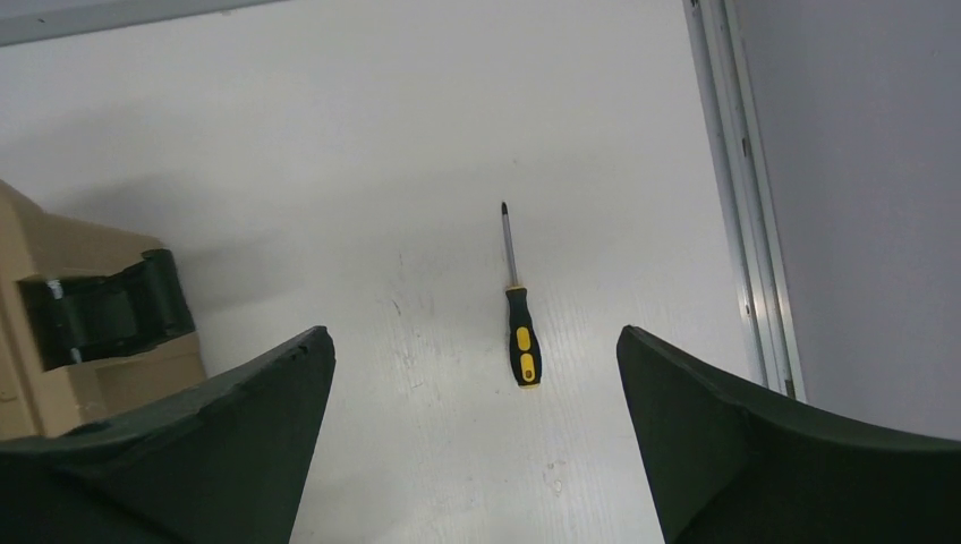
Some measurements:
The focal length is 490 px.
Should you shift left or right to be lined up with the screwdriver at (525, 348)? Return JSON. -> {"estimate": "right"}
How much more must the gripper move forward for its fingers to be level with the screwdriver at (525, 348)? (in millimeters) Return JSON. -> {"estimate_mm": 126}
